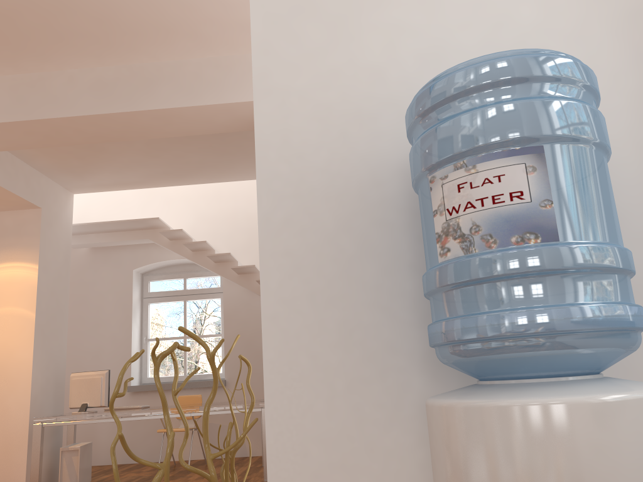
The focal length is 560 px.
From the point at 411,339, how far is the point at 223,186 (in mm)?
7215

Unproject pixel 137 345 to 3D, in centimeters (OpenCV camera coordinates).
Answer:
(-263, 150, 798)

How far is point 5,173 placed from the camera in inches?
222

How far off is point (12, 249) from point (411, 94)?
5982mm

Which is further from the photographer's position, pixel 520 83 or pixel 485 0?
pixel 485 0

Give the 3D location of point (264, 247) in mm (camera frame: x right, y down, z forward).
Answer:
(-140, 16, 1368)

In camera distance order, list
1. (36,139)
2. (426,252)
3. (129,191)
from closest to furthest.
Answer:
(426,252) < (36,139) < (129,191)

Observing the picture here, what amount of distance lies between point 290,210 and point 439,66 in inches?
21.5

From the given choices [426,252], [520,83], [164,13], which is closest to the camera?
[520,83]

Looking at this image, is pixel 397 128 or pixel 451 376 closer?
pixel 451 376

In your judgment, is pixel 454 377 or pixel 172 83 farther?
pixel 172 83

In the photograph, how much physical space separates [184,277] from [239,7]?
5.24 metres

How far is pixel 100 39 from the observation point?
398 cm

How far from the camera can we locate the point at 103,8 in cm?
366

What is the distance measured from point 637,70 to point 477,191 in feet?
2.60

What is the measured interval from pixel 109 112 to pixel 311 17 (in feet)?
10.4

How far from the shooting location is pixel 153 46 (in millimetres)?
4104

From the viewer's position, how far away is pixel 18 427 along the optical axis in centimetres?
570

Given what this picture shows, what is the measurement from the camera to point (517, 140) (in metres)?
0.93

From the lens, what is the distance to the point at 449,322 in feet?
3.14

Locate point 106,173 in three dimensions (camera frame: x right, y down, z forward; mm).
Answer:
(-2484, -780, 6431)

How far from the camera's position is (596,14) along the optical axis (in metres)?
1.46

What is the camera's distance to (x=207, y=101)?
13.8ft
